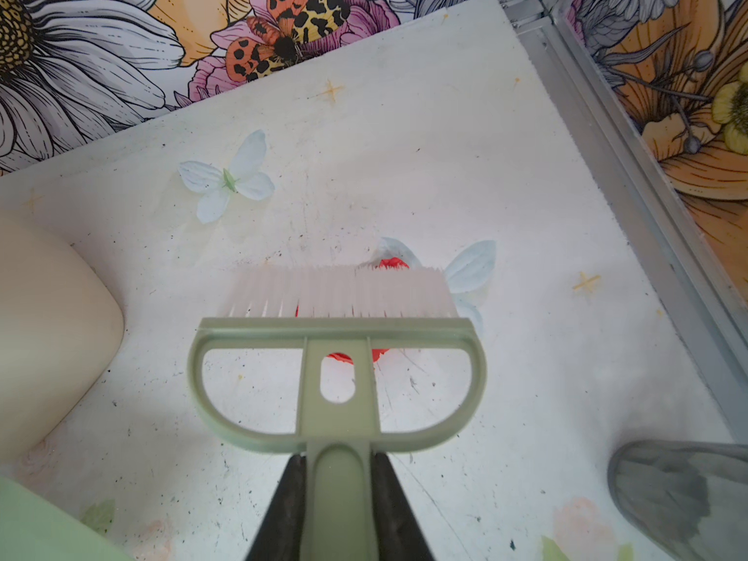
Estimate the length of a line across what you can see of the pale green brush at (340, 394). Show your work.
True span: about 7.3 cm
Opposite edges: (260, 451), (456, 313)
Apparent span = sqrt((456 - 260)^2 + (451 - 313)^2) = 240 px
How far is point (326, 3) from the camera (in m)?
0.35
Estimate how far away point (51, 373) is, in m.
0.26
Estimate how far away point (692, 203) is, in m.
0.31
